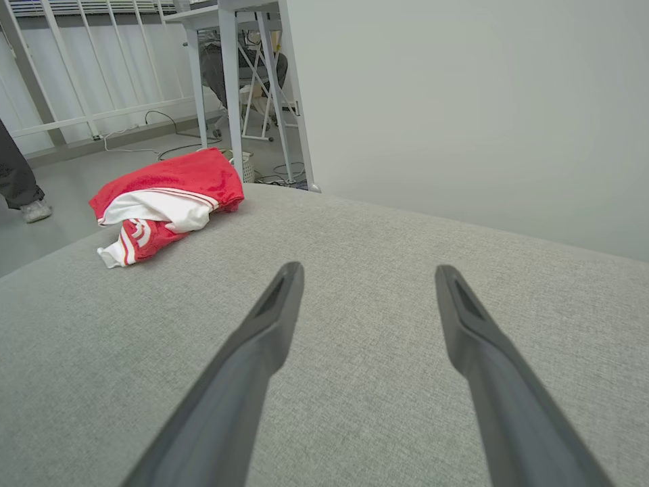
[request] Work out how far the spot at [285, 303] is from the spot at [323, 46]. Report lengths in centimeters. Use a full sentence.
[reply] The direct distance between the spot at [285, 303] and the spot at [323, 46] works out to 74.0 centimeters.
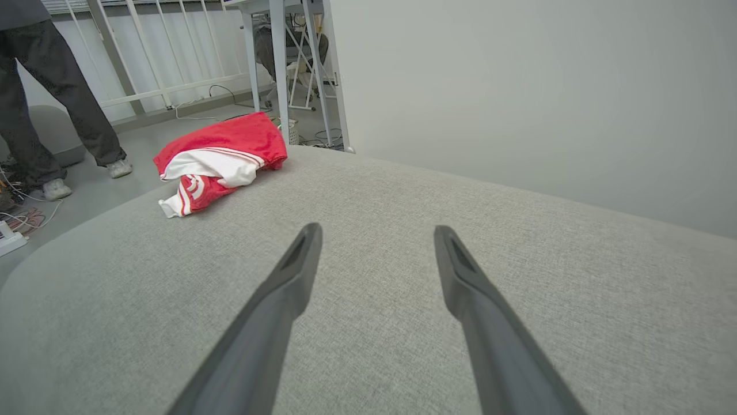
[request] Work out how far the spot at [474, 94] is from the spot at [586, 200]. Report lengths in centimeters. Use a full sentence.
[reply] The direct distance between the spot at [474, 94] and the spot at [586, 200] works out to 28.6 centimeters.
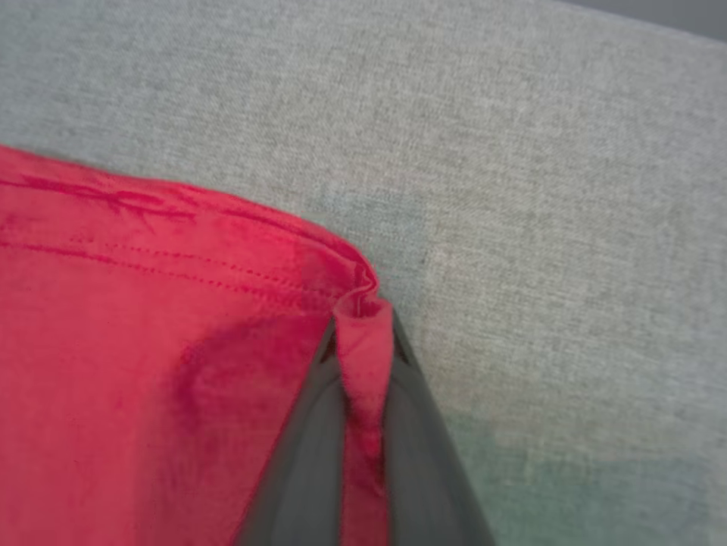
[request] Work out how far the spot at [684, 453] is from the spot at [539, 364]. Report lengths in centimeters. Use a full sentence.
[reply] The direct distance between the spot at [684, 453] and the spot at [539, 364] works out to 4.4 centimeters.
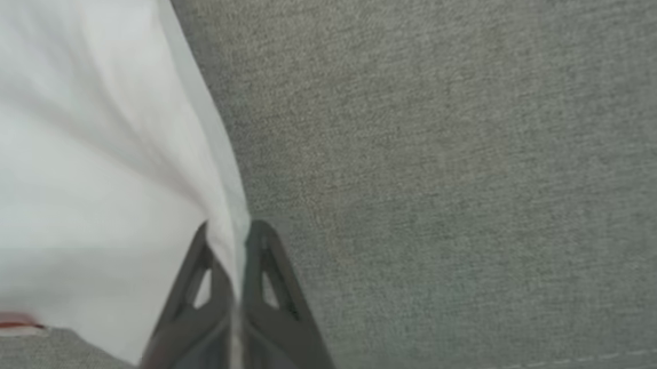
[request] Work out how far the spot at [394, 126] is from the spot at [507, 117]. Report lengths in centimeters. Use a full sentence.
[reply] The direct distance between the spot at [394, 126] and the spot at [507, 117] works out to 2.7 centimeters.
